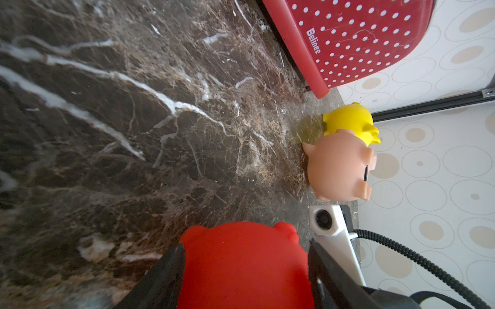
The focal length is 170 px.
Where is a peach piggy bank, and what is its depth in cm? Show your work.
Position in the image: (341, 162)
Endpoints: (308, 165), (375, 164)
Apparent span = √((375 - 308)² + (165 - 164)²) = 67 px
Real span ≈ 11.3 cm
Depth = focal length · real span / apparent span = 170 · 11.3 / 67 = 28.7 cm
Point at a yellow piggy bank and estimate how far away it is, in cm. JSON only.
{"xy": [351, 117], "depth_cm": 40.3}
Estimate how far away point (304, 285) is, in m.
0.097
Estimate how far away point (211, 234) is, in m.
0.117
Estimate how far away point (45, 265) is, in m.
0.086
